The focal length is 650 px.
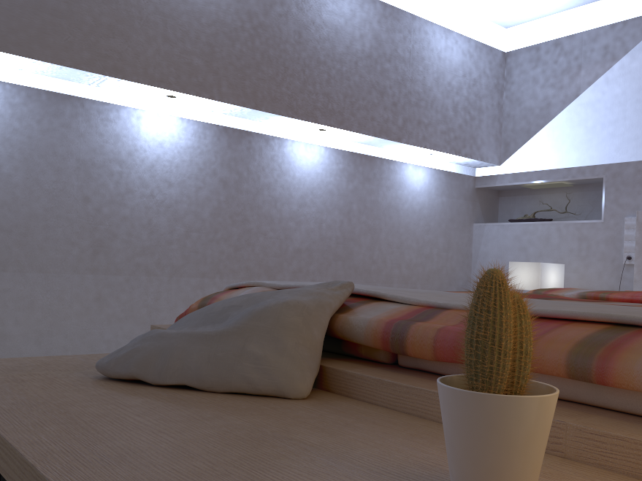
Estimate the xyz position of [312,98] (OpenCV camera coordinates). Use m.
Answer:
(-0.05, -0.79, 3.64)

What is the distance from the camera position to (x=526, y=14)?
14.7ft

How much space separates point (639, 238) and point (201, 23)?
2736 mm

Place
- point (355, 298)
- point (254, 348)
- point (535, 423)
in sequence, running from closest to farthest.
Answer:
point (535, 423)
point (254, 348)
point (355, 298)

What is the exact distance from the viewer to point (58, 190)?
301 centimetres

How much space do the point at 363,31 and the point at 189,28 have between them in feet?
3.79

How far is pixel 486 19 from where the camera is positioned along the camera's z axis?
4.61 metres

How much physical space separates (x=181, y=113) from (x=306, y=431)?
104 inches

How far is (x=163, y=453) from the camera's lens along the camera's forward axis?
88cm

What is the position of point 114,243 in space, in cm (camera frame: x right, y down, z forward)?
(-100, 1, 317)

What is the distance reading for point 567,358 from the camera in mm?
1036

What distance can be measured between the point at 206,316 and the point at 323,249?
2493 mm

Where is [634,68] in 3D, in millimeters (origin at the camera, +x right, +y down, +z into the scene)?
(1934, -1059, 3981)

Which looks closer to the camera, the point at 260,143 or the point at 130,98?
the point at 130,98

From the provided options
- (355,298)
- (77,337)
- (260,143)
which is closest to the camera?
(355,298)

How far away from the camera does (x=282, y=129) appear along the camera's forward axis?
12.4 ft

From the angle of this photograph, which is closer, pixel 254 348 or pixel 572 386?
pixel 572 386

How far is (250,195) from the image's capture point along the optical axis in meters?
3.65

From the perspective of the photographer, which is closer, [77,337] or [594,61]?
[77,337]

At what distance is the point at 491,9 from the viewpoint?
4426mm

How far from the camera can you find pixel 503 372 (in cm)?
74

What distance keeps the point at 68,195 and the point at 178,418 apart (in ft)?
7.30

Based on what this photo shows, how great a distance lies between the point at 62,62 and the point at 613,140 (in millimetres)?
3197
